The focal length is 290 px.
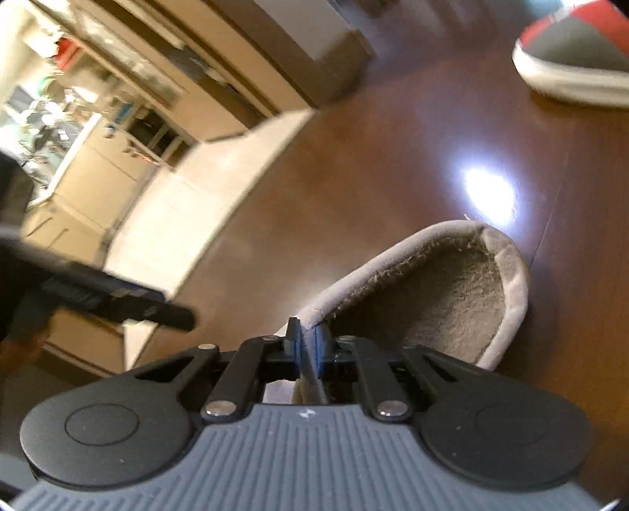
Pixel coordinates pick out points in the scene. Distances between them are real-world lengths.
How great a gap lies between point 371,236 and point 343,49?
0.484m

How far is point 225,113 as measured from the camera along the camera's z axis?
0.715 metres

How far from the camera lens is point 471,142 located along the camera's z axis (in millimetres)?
252

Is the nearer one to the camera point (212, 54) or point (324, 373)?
point (324, 373)

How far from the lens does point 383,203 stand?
0.967 feet

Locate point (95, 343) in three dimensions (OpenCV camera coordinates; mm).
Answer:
(-454, 192, 487)

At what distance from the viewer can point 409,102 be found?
361mm

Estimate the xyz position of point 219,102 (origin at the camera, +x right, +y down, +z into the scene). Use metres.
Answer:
(-0.229, -0.394, 0.671)

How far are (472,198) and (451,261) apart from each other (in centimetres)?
9.5

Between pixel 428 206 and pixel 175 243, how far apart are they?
63.2 centimetres

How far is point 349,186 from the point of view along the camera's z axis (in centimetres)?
34.7

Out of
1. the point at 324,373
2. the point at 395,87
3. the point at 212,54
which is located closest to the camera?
the point at 324,373

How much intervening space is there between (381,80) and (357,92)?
0.172 feet

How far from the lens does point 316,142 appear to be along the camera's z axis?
0.471m

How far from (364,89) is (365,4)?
107.8cm

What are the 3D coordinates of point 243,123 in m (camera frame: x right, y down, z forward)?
(-0.174, -0.351, 0.725)

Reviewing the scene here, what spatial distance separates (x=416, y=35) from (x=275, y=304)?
2.065 feet

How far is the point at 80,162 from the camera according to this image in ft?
6.071

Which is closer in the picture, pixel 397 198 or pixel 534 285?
pixel 534 285

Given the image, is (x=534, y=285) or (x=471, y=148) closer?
(x=534, y=285)

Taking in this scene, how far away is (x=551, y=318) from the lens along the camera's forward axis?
5.38 inches

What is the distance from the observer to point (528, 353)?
0.453 feet

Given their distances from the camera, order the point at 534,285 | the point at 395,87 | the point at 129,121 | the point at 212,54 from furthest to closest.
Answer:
the point at 129,121 → the point at 212,54 → the point at 395,87 → the point at 534,285
